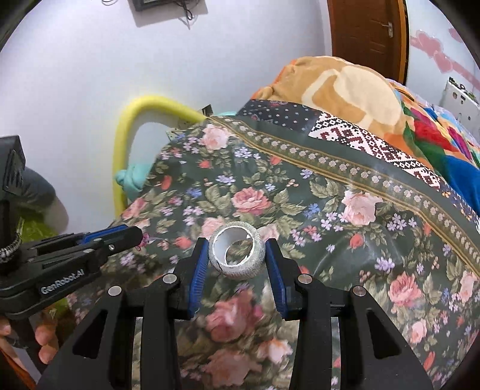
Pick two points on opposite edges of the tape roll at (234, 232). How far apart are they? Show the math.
Physical size ≈ 3.8 cm
Edge pixels: (237, 221), (237, 279)
Size in pixels = 279 - 221 = 58 px
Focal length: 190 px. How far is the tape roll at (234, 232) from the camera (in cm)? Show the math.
Distance = focal length × physical size / size in pixels = 190 × 3.8 / 58 = 12.4 cm
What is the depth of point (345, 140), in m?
0.25
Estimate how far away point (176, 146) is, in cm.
32.9
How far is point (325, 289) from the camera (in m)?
0.07
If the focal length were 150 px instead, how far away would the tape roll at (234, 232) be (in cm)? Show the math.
Distance = focal length × physical size / size in pixels = 150 × 3.8 / 58 = 9.8 cm
